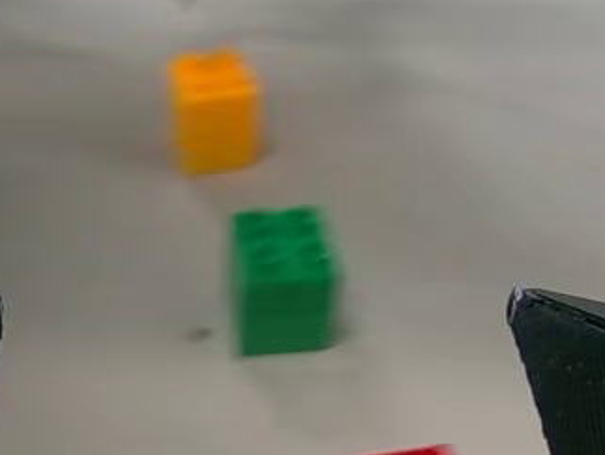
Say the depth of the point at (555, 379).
About 96 mm.
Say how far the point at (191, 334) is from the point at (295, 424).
About 44 mm.
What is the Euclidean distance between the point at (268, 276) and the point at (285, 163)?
About 93 mm.
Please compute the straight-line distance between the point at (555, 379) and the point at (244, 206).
About 193 mm.
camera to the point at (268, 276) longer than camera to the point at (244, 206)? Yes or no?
No.
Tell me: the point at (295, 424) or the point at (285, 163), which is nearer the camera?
The point at (295, 424).
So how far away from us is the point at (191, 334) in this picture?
About 234 mm.
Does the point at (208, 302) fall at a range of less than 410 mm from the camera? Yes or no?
Yes.
